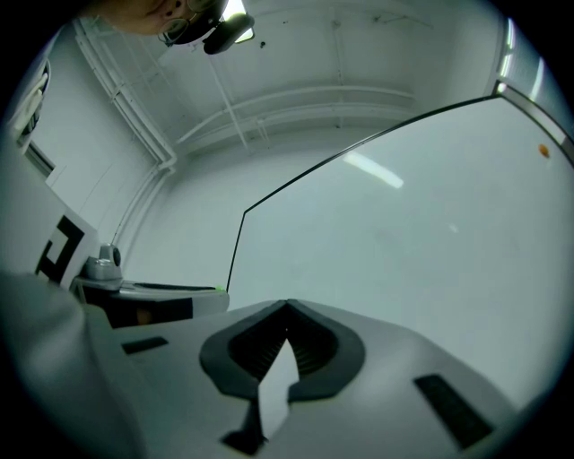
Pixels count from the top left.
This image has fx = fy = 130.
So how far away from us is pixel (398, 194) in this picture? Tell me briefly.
8.9 inches from the camera.

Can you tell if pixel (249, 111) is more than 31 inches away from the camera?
yep

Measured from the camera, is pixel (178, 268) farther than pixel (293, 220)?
yep

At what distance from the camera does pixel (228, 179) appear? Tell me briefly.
Roughly 63.5 inches from the viewpoint.

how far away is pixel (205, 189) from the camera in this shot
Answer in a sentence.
It's 64.1 inches away.

